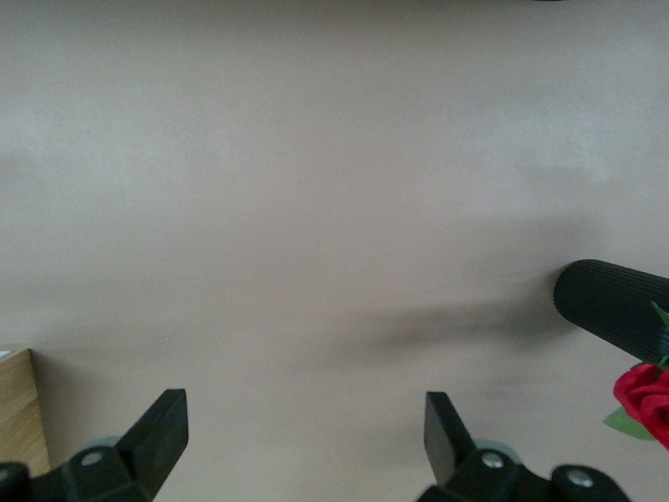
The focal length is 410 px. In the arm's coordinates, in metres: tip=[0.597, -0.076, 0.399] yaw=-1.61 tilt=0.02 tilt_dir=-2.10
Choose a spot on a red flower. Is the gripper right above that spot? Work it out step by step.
Red flower: at (642, 389)
Going straight down, the gripper lands at: (321, 259)
Gap right in the picture: about 0.198 m
Gap up in the picture: about -0.036 m
Picture right, in the arm's axes = (cos(yaw), sin(yaw)) = (cos(-1.61), sin(-1.61)) = (-0.039, -0.999)
Picture up, in the arm's axes = (-sin(yaw), cos(yaw)) = (0.999, -0.039)
Move = gap right * picture right + gap up * picture up = 0.198 * (-0.039, -0.999) + (-0.036) * (0.999, -0.039) = (-0.044, -0.196) m
Target = tip + move = (0.597, -0.076) + (-0.044, -0.196) = (0.553, -0.272) m
Distance to move = sqrt((-0.044)^2 + (-0.196)^2) = 0.201 m
Lined up (within 0.02 m)? 0.201 >= 0.02, so no
